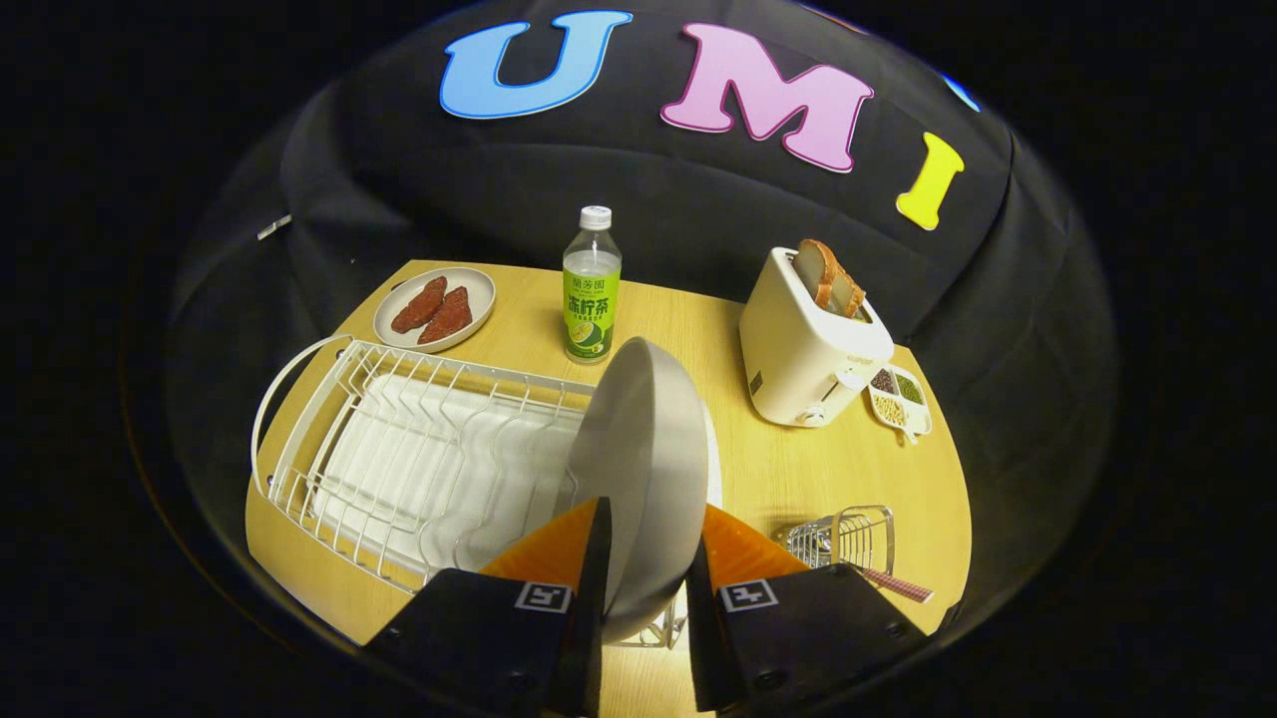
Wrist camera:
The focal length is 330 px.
<question>Which is farther away in this picture, the white-capped bottle at x=592, y=255 or the white plate at x=467, y=277? Format: JSON</question>
<answer>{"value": "white plate"}</answer>
<question>Would you say the white-capped bottle at x=592, y=255 is wider than 90 mm? Format: JSON</question>
<answer>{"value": false}</answer>
